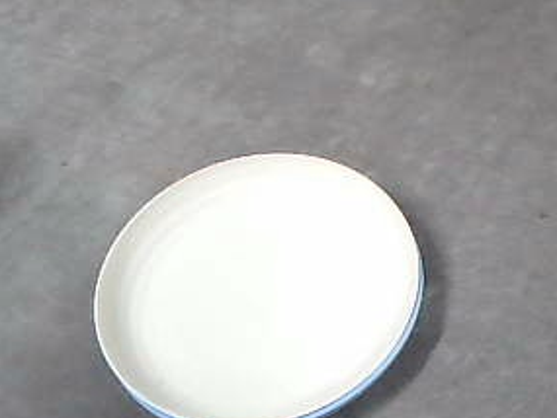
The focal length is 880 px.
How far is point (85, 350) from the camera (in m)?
0.568
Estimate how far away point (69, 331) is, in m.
0.582
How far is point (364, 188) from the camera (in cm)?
57.2
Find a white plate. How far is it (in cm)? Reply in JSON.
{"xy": [258, 292], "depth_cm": 55.1}
